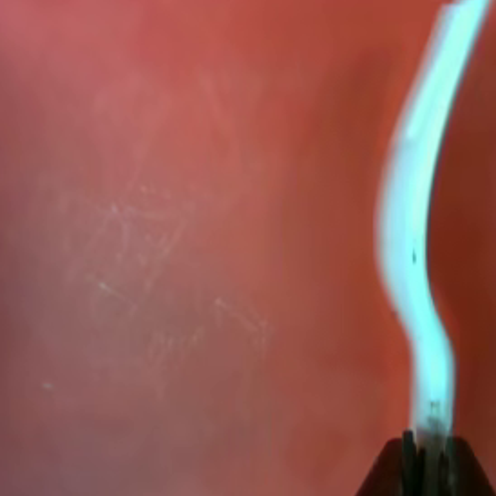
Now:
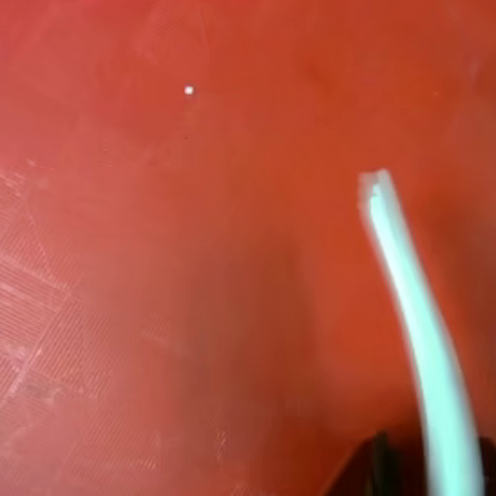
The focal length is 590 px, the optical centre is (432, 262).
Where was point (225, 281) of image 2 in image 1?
[397, 77]
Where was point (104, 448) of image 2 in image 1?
[294, 212]
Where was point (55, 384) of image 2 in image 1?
[258, 156]
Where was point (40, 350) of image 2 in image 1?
[247, 126]
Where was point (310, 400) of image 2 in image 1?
[463, 187]
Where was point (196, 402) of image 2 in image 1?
[369, 180]
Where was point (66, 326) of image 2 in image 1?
[267, 107]
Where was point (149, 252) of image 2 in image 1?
[336, 47]
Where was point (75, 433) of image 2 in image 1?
[272, 198]
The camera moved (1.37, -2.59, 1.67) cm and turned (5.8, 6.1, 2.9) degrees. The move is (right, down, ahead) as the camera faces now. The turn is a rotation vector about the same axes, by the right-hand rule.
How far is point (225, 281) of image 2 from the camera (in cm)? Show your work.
Match in image 1: (397, 77)
Lens distortion: small
With the camera's turn undone = (397, 77) rotated by (-5.8, -6.1, -2.9) degrees = (327, 142)
Disparity in y = 142 - 281 = -139 px
Pixels from centre = 142 - 262 = -120 px
Depth = (focal length * move down - pixels from centre * move ahead) / disparity = (590 * (-2.59) - (-120) * 1.67) / (-139) = (-1528.1 - (-200.4)) / (-139) = -1327.7 / (-139) = 9.6 cm
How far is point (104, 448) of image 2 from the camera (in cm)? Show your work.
Match in image 1: (294, 212)
Lens distortion: small
With the camera's turn undone = (294, 212) rotated by (-5.8, -6.1, -2.9) degrees = (225, 280)
Disparity in y = 280 - 448 = -168 px
Pixels from centre = 280 - 262 = 18 px
Depth = (focal length * move down - pixels from centre * move ahead) / disparity = (590 * (-2.59) - 18 * 1.67) / (-168) = (-1528.1 - 30.06) / (-168) = -1558.16 / (-168) = 9.3 cm
